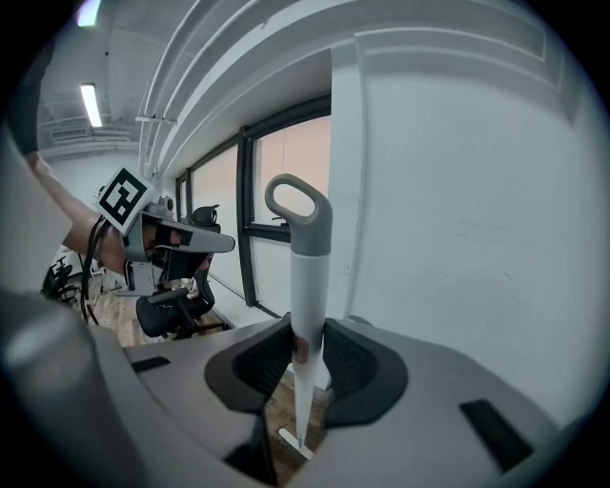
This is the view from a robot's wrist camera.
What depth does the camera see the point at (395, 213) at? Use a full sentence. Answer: The depth of the point at (395, 213) is 0.401 meters.
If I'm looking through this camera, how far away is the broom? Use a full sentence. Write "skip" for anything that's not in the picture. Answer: The depth of the broom is 0.083 meters.
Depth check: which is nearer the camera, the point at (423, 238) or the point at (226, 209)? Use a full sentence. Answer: Of the point at (423, 238) and the point at (226, 209), the one in front from the camera's view is the point at (423, 238).
